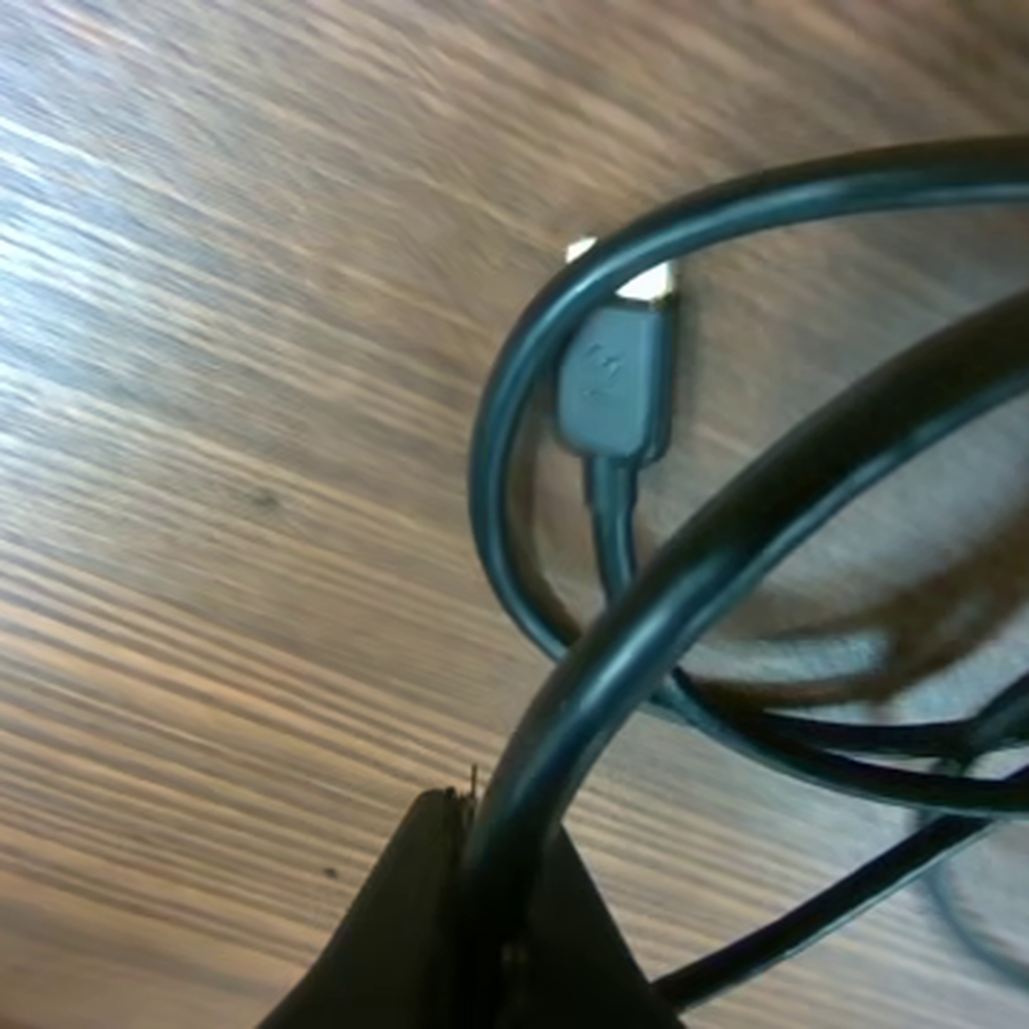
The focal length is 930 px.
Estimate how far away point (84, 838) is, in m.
0.210
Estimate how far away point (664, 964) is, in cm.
23.0
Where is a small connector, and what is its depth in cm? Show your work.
Location: (618, 353)
Edges: (611, 460), (620, 288)
Apparent span = √((620 - 611)² + (460 - 288)²) = 172 px
True span ≈ 2.2 cm
Distance = focal length · true span / apparent span = 930 · 2.2 / 172 = 11.9 cm
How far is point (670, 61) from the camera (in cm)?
9.9
